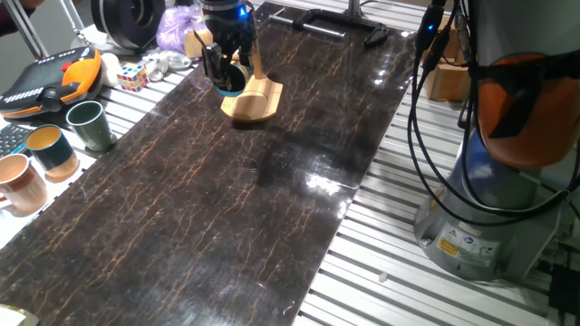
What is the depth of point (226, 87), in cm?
79.6
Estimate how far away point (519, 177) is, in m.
0.505
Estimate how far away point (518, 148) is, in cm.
48.4
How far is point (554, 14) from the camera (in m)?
0.425
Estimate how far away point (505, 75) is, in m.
0.468
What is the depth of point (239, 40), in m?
0.776
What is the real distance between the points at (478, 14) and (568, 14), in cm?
8.8
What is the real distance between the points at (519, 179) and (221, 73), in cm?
51.3
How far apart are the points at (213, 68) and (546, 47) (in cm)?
50.6
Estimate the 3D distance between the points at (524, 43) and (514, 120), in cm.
8.5
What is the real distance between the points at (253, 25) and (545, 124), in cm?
54.1
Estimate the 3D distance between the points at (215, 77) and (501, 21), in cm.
46.9
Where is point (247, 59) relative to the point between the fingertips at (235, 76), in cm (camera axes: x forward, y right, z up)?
1.1, 2.4, 3.7
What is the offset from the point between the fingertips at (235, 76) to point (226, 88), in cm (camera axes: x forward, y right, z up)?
-3.7, -1.2, -3.0
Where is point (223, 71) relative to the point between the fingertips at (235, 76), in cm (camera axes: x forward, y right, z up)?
-6.7, -1.3, -0.6
